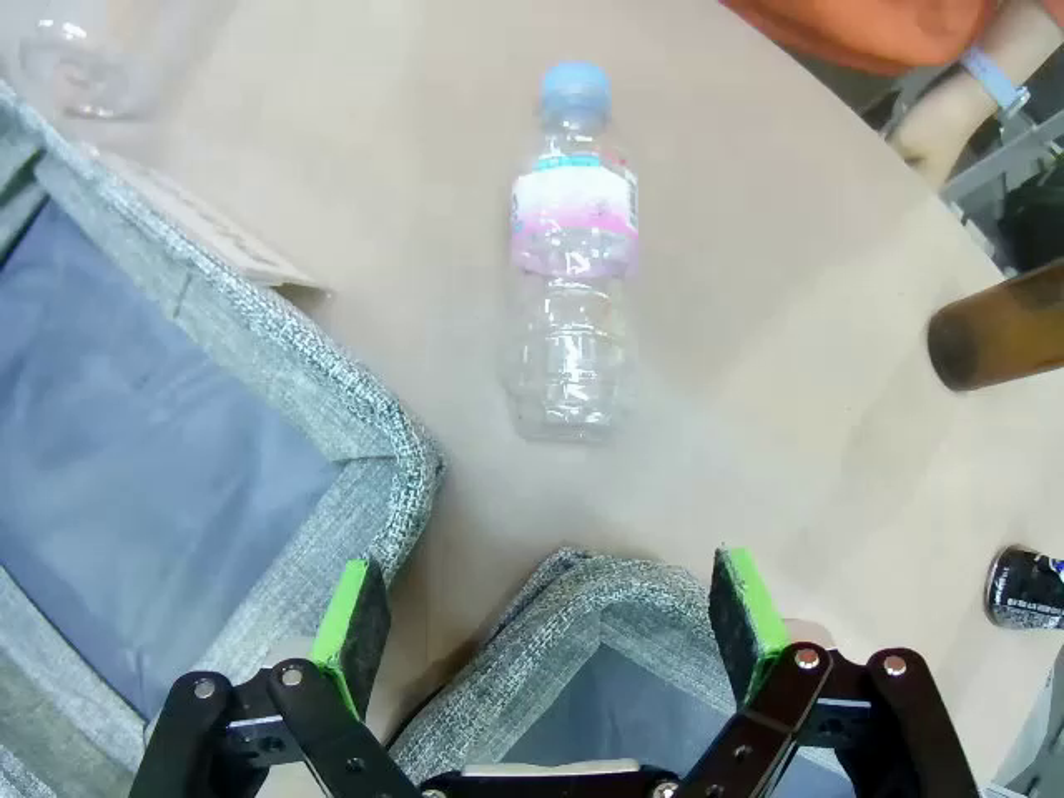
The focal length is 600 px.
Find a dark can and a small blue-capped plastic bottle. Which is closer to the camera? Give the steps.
Dark can: at (1023, 586), depth ≈ 27.1 cm
Small blue-capped plastic bottle: at (574, 250), depth ≈ 22.7 cm
Compare the depths: 22.7 < 27.1
Answer: small blue-capped plastic bottle
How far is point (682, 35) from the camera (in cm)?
30.6
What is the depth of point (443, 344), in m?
0.26
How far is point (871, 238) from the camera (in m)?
0.31
